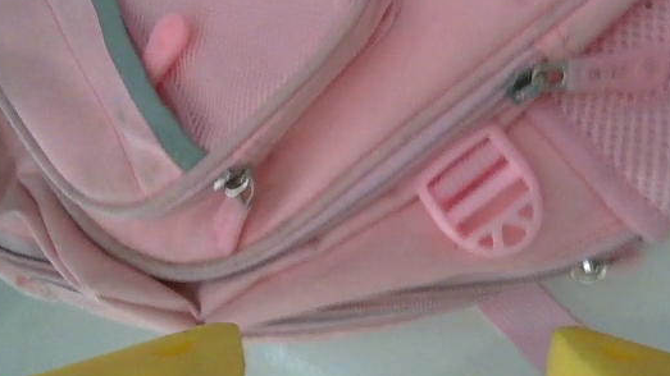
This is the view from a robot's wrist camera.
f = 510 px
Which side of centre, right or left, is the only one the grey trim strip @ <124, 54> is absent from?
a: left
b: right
b
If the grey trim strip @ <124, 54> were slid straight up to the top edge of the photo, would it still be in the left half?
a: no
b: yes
b
